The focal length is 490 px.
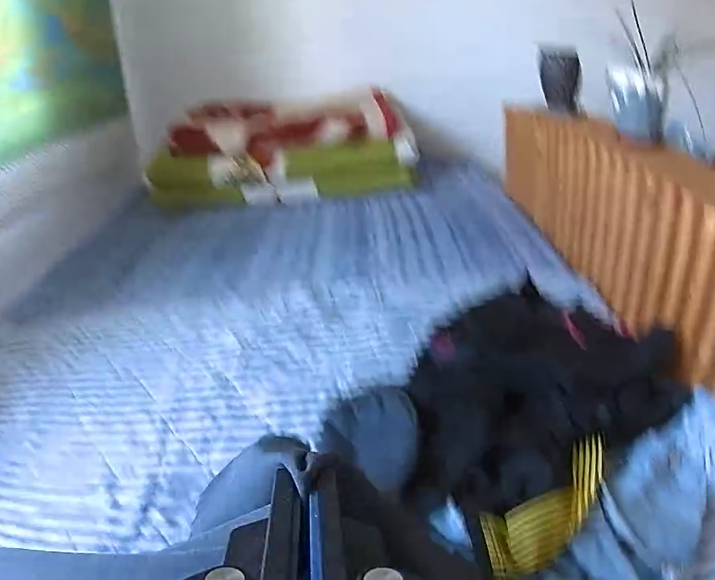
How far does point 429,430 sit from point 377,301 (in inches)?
16.91

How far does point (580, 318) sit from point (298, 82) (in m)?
1.560

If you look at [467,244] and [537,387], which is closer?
[537,387]

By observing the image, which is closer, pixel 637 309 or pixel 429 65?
pixel 637 309

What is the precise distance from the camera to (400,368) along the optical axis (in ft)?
2.394

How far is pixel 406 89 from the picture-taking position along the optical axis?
6.112ft

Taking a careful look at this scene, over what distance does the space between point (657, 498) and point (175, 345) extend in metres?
0.783

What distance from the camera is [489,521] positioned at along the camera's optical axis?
404 mm

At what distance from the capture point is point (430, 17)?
1712 mm

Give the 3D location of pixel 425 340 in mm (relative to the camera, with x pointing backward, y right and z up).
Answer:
(-789, 111, -81)

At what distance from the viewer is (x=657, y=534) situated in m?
0.381

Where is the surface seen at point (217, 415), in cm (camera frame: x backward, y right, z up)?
(-66.0, -19.6, -17.7)

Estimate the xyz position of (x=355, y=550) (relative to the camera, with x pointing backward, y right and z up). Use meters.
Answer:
(-0.081, 0.000, -0.047)

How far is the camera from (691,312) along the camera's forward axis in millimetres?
538

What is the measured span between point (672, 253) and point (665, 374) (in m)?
0.162

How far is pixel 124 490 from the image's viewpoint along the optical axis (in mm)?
533

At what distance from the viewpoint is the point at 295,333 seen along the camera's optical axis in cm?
83.8

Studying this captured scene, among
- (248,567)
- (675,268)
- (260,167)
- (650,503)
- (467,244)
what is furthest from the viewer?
(260,167)

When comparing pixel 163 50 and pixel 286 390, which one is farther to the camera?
pixel 163 50

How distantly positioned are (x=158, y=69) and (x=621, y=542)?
2.188 metres

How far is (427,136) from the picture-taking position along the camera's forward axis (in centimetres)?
194.4

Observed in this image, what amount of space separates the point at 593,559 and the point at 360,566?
414mm

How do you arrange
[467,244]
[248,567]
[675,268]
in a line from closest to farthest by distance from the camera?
[248,567] < [675,268] < [467,244]
